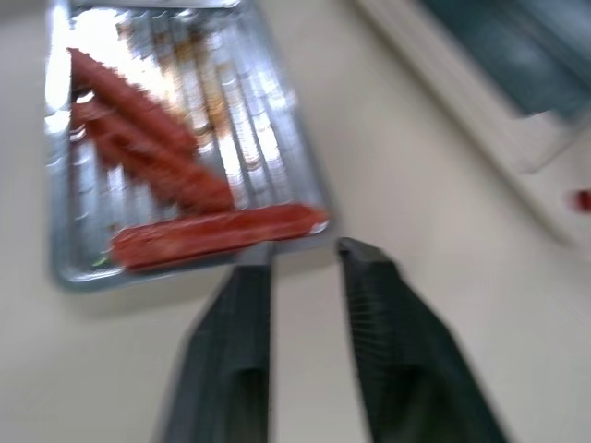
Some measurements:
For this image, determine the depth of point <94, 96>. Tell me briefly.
Maybe 200 mm.

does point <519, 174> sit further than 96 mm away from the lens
yes

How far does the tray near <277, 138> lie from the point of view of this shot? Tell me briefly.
225 mm from the camera.

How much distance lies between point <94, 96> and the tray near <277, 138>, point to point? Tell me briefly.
About 106 mm.

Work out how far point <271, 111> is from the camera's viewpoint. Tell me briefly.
Approximately 233 mm.

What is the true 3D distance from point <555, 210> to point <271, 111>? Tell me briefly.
approx 177 mm

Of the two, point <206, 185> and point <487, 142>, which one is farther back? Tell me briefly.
point <487, 142>

